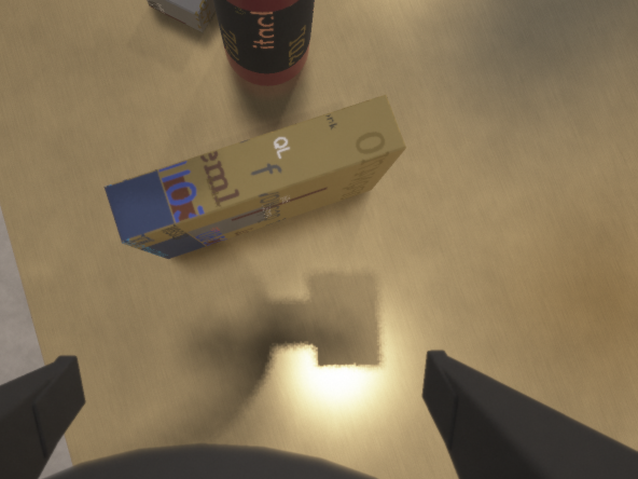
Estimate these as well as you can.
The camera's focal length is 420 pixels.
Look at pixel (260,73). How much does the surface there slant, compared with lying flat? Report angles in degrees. 89 degrees
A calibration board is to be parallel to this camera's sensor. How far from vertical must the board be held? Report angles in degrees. 81 degrees
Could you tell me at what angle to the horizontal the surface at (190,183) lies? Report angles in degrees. 0 degrees
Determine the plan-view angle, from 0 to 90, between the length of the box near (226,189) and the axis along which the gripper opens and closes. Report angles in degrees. 19 degrees
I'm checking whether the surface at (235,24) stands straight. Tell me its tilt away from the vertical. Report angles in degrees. 0 degrees
